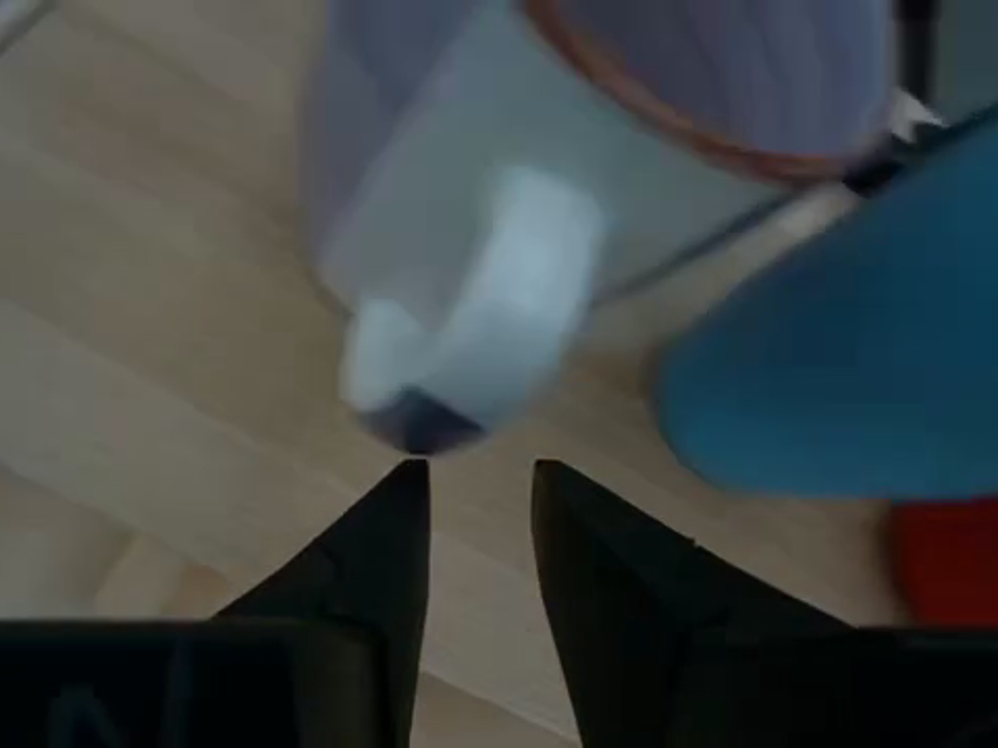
Query: tool tip to the mug seen at [470, 84], in tool frame
(Unit: centimetres) Use signs: + is left and up and forward.
Result: [+0.5, +6.2, +0.0]
Query: Tell me the sideways distance I'd have to cover to line up with the light-blue cup. (Unit: centimetres) Use signs: + is left.
Result: -8.2
Query: What is the depth gap between the gripper fingertips and the light-blue cup, along the approach direction only? (Unit: centimetres)
Result: 3.3
